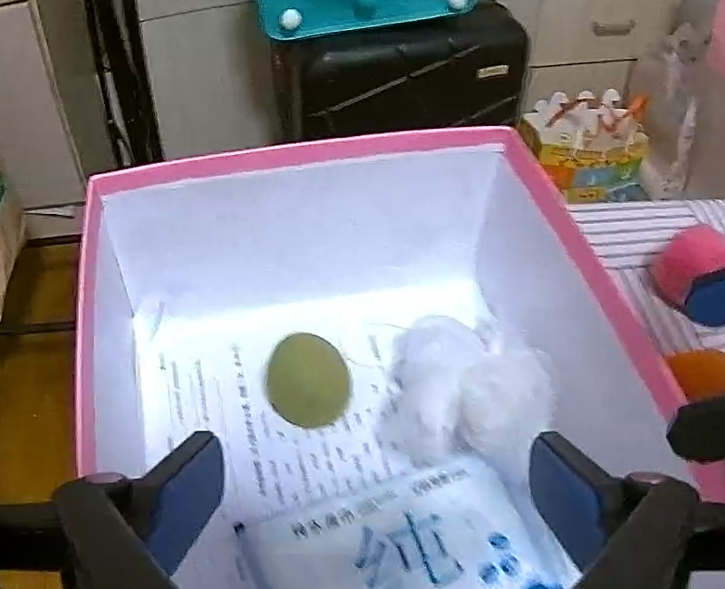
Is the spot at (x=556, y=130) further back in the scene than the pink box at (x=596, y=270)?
yes
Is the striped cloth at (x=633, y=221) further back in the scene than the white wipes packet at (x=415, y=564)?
yes
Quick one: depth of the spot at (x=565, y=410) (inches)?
roughly 11.9 in
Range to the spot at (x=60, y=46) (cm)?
roughly 105.3 cm
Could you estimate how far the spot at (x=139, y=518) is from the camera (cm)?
roughly 10.8 cm
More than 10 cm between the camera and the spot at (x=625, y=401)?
yes
